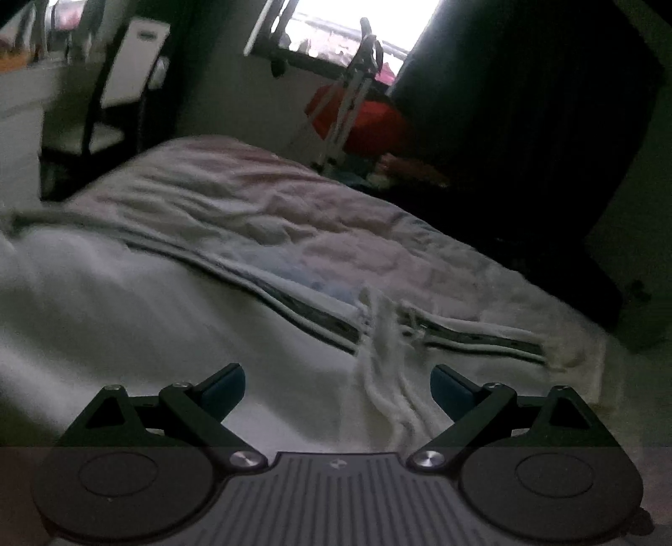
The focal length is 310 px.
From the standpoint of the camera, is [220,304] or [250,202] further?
[250,202]

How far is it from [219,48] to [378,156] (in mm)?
1076

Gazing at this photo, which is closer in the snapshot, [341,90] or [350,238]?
[350,238]

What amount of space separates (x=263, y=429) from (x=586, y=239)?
2.317 m

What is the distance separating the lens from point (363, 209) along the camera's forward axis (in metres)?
0.588

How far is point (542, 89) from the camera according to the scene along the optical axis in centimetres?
113.3

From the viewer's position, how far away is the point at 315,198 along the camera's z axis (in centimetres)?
53.3

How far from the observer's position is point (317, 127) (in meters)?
1.168

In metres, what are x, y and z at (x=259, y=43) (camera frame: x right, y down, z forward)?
(-0.438, -1.373, 1.266)

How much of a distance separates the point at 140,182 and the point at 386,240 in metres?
0.422

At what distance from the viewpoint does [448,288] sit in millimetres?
551

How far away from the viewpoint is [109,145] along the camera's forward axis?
97.6 cm

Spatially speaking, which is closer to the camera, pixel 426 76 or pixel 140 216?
pixel 140 216

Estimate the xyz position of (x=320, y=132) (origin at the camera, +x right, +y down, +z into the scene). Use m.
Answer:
(-0.081, -0.675, 1.183)

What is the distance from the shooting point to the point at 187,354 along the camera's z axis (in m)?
0.208

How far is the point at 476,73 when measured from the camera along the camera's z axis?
1.134m

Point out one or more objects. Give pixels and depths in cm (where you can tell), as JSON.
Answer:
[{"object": "bed", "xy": [261, 197], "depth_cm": 46.3}, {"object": "longer striped band", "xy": [269, 294]}, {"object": "white garment", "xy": [125, 318]}]

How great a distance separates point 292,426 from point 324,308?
13.3 cm
